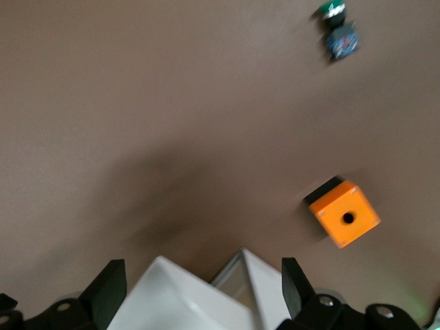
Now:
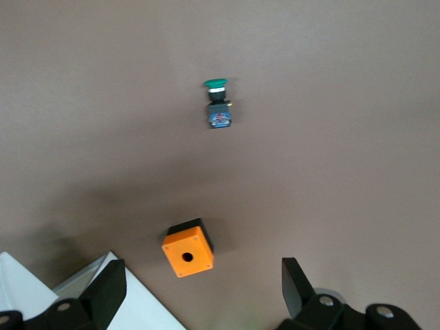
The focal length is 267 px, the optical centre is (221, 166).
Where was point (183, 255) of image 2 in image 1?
[343, 217]
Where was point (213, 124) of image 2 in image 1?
[338, 54]
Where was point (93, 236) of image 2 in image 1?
[219, 236]
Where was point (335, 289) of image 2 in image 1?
out of view
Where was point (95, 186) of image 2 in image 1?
[212, 174]
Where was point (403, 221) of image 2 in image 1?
out of view
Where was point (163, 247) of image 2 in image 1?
[319, 214]
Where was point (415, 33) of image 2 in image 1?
out of view
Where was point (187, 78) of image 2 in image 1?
[293, 13]
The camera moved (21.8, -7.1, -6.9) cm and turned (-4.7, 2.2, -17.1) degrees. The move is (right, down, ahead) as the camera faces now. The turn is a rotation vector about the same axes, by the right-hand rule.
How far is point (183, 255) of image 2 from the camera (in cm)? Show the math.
In image 1: (343, 217)
Lens distortion: small
Corrected for the turn = (343, 217) rotated by (4.7, -2.2, 17.1) degrees = (313, 225)
Shift in x = 313 − 183 = 130 px
Pixels from centre = 313 − 221 = 92 px
Depth = (focal length × move right − pixels from centre × move ahead) / shift = (267 × 21.8 − 92 × (-6.9)) / 130 = (5820.6 − (-634.8)) / 130 = 6455.4 / 130 = 49.7 cm
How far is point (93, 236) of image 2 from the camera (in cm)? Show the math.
In image 1: (219, 236)
Lens distortion: small
Corrected for the turn = (219, 236) rotated by (4.7, -2.2, 17.1) degrees = (192, 208)
Shift in x = 192 − 93 = 99 px
Pixels from centre = 192 − 221 = -29 px
Depth = (focal length × move right − pixels from centre × move ahead) / shift = (267 × 21.8 − (-29) × (-6.9)) / 99 = (5820.6 − 200.1) / 99 = 5620.5 / 99 = 56.8 cm
